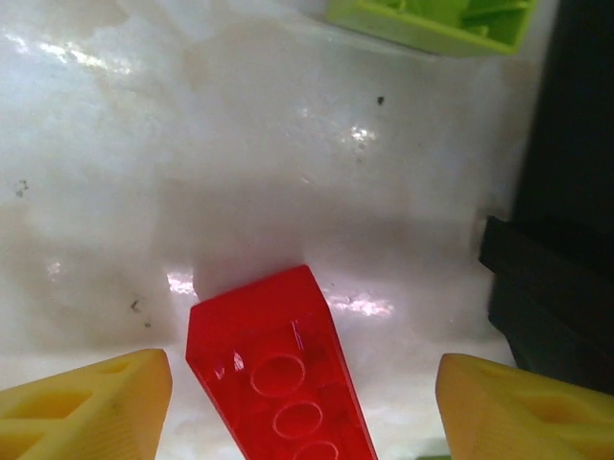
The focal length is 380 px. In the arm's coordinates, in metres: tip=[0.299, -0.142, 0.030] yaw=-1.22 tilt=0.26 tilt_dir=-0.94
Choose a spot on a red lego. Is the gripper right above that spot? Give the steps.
Red lego: at (265, 355)
Where the gripper would land: (303, 370)
Offset right in the picture: about -0.010 m
Offset up in the picture: about 0.011 m
Picture right, in the arm's axes = (cos(yaw), sin(yaw)) = (cos(-1.22), sin(-1.22)) = (0.344, -0.939)
Picture up, in the arm's axes = (-sin(yaw), cos(yaw)) = (0.939, 0.344)
Move = offset right * picture right + offset up * picture up = -0.010 * (0.344, -0.939) + 0.011 * (0.939, 0.344) = (0.007, 0.013) m
Target = tip + move = (0.299, -0.142) + (0.007, 0.013) = (0.306, -0.129) m
Length of the move = sqrt(0.007^2 + 0.013^2) = 0.015 m
Lined up (within 0.02 m)? 0.015 < 0.02, so yes
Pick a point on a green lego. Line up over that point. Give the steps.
Green lego: at (476, 24)
Where the gripper would land: (303, 370)
Offset right in the picture: about 0.036 m
Offset up in the picture: about 0.078 m
Picture right, in the arm's axes = (cos(yaw), sin(yaw)) = (cos(-1.22), sin(-1.22)) = (0.344, -0.939)
Picture up, in the arm's axes = (-sin(yaw), cos(yaw)) = (0.939, 0.344)
Move = offset right * picture right + offset up * picture up = 0.036 * (0.344, -0.939) + 0.078 * (0.939, 0.344) = (0.086, -0.007) m
Target = tip + move = (0.299, -0.142) + (0.086, -0.007) = (0.385, -0.149) m
Length of the move = sqrt(0.086^2 + (-0.007)^2) = 0.086 m
Lined up already (within 0.02 m)? 0.086 >= 0.02, so no
